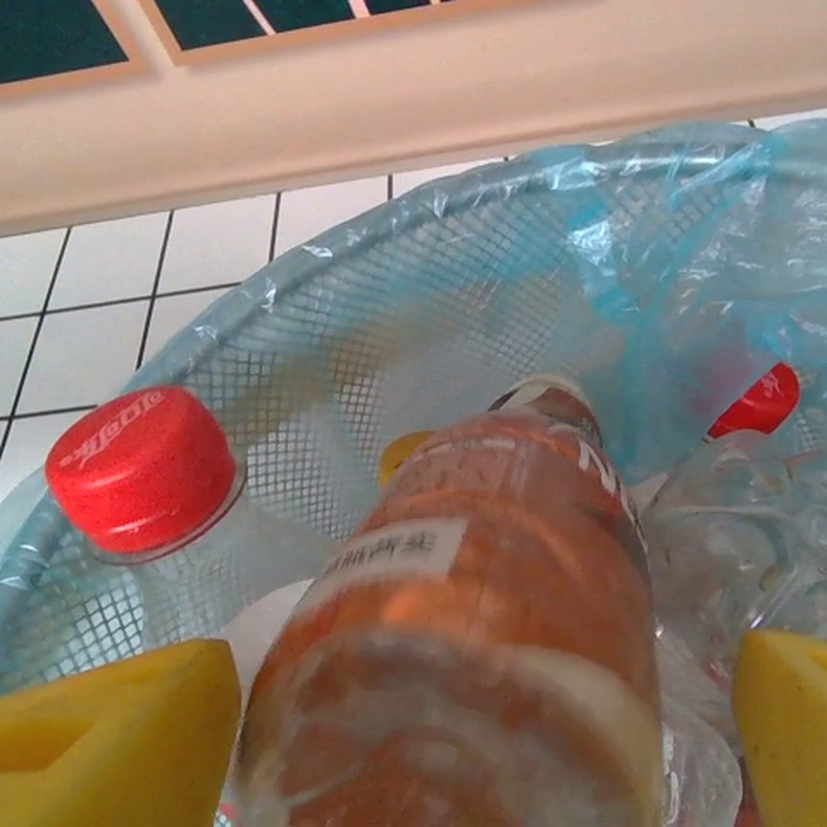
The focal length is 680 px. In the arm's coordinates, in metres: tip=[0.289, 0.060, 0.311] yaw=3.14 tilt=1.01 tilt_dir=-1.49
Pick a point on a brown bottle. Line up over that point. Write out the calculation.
Brown bottle: pixel (469, 640)
Spot straight below the gripper: (483, 671)
Gap right in the picture ≈ 0.001 m
Gap up in the picture ≈ 0.000 m
Picture right, in the arm's axes = (cos(yaw), sin(yaw)) = (cos(3.14), sin(3.14)) = (-1.000, 0.002)
Picture up, in the arm's axes = (-sin(yaw), cos(yaw)) = (-0.002, -1.000)
Move = gap right * picture right + gap up * picture up = 0.001 * (-1.000, 0.002) + 0.000 * (-0.002, -1.000) = (-0.001, 0.000) m
New position = tip + move = (0.289, 0.060) + (-0.001, 0.000) = (0.288, 0.060) m
Length of the move = sqrt((-0.001)^2 + 0.000^2) = 0.001 m
Lined up to begin with (within 0.02 m)? 0.001 < 0.02, so yes
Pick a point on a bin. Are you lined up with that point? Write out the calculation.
Bin: pixel (347, 329)
Spot straight below the gripper: (483, 671)
Gap right in the picture ≈ -0.039 m
Gap up in the picture ≈ 0.095 m
Picture right, in the arm's axes = (cos(yaw), sin(yaw)) = (cos(3.14), sin(3.14)) = (-1.000, 0.002)
Picture up, in the arm's axes = (-sin(yaw), cos(yaw)) = (-0.002, -1.000)
Move = gap right * picture right + gap up * picture up = -0.039 * (-1.000, 0.002) + 0.095 * (-0.002, -1.000) = (0.039, -0.095) m
New position = tip + move = (0.289, 0.060) + (0.039, -0.095) = (0.328, -0.035) m
Length of the move = sqrt(0.039^2 + (-0.095)^2) = 0.103 m
Lined up (within 0.02 m)? 0.103 >= 0.02, so no
